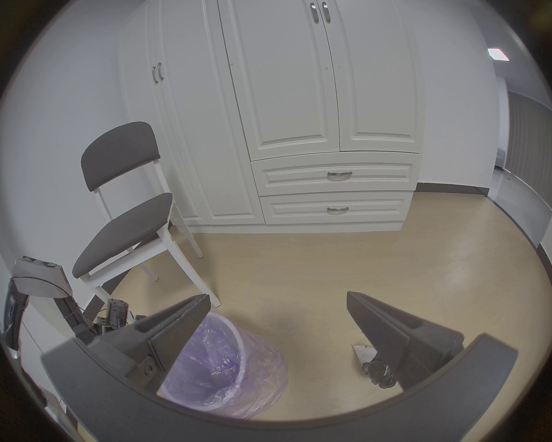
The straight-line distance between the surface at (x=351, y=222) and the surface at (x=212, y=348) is 80.4 centimeters.
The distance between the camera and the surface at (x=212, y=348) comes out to 29.3 centimeters.
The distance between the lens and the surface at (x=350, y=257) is 66.3 centimeters.
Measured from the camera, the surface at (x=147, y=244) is 33.3 centimeters away.
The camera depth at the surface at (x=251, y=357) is 23.0 centimeters.
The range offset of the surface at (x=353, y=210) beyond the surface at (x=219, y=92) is 20.9 centimeters.
